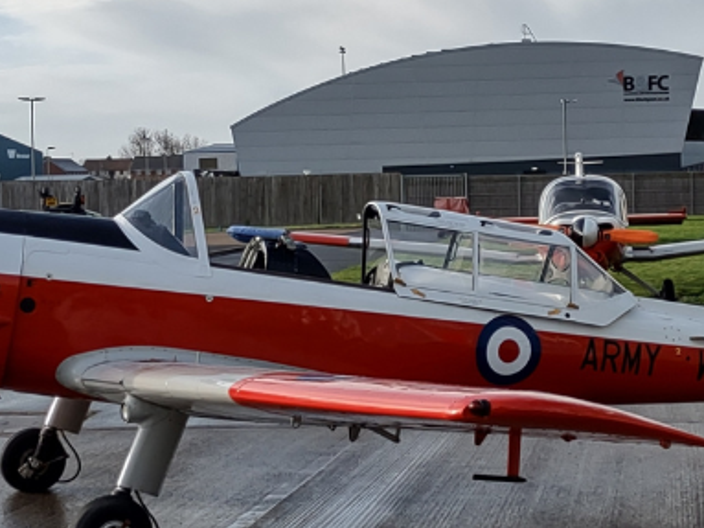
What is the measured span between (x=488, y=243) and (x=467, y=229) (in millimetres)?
147

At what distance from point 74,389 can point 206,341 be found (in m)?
0.68

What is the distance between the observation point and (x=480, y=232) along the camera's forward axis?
7688 mm

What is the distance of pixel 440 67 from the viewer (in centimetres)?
7499

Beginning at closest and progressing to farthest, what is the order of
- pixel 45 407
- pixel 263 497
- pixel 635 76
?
pixel 263 497 → pixel 45 407 → pixel 635 76

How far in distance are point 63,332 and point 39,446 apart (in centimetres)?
118

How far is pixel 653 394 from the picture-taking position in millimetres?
8042

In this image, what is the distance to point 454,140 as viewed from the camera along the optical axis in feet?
249

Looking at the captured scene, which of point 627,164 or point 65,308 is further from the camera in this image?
point 627,164

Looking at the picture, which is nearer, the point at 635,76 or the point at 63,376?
the point at 63,376

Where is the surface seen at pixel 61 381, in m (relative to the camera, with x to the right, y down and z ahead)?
(-1.42, 0.58, 7.07)

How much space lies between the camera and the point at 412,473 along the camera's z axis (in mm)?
8359

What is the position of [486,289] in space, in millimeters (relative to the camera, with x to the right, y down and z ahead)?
(727, 139, 7671)

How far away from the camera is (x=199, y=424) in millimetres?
10199

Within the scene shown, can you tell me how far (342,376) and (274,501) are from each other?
2.91 feet

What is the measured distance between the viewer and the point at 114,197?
56.1 m

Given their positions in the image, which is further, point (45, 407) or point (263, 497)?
point (45, 407)

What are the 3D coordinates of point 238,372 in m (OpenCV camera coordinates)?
(-0.53, 0.51, 6.70)

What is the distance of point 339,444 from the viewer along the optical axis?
9.41 meters

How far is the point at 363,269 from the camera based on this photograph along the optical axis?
7.88 m

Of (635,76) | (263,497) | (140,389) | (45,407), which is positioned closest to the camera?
(140,389)

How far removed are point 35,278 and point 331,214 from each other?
50033mm

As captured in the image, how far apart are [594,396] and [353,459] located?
5.55ft
